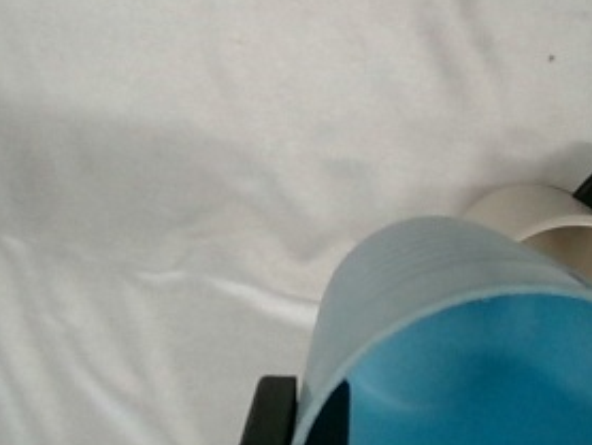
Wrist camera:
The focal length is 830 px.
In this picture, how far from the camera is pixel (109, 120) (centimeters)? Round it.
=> about 42 cm
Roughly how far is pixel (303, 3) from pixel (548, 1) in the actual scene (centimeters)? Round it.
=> about 12 cm
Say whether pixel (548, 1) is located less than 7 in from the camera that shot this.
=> no
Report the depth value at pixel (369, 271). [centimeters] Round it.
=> about 17 cm
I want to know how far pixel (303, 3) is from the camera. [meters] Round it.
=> about 0.40 m
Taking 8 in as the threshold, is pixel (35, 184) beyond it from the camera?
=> yes
